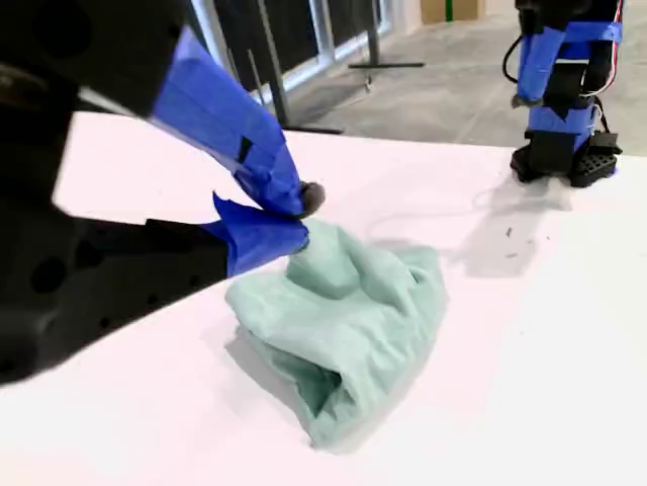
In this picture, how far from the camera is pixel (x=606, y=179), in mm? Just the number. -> 308
